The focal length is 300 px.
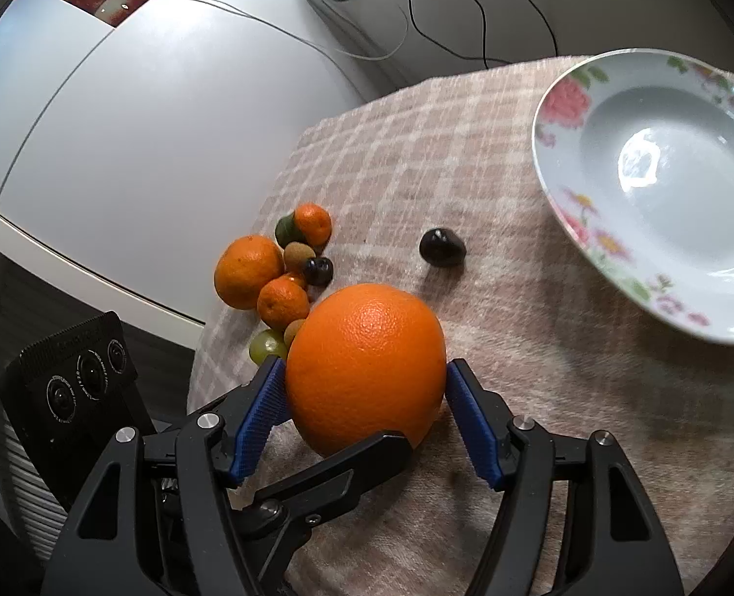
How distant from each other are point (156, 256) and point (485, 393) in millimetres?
418

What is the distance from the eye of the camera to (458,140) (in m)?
0.20

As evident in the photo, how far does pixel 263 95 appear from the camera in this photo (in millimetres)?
386

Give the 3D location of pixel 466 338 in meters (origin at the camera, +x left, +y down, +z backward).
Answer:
(-0.049, 0.020, -0.141)

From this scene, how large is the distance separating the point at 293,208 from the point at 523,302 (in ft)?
0.90

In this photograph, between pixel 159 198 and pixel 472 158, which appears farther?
pixel 159 198

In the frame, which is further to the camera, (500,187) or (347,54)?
(347,54)

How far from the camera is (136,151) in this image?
280 millimetres

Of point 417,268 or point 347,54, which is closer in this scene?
point 417,268

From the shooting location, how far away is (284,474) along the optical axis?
179mm

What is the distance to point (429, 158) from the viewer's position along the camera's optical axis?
21.0 cm

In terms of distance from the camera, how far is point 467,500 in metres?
0.10

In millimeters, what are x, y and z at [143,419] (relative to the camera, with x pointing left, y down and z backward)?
(118, 66, -118)

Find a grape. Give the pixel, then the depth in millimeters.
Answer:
(263, 345), 213 millimeters

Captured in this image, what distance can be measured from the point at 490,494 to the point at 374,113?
358 millimetres

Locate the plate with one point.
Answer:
(653, 172)

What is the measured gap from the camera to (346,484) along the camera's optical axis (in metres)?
0.08

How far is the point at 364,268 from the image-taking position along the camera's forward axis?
8.28 inches

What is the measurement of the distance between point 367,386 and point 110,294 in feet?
1.28
